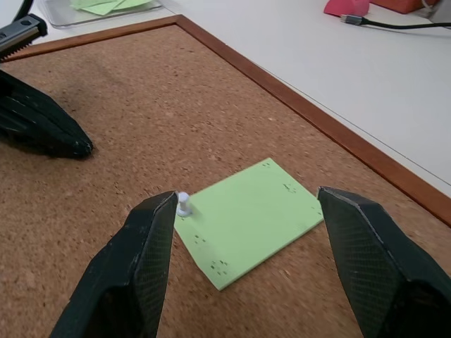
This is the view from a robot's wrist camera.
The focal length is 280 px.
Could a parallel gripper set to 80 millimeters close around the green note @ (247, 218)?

yes

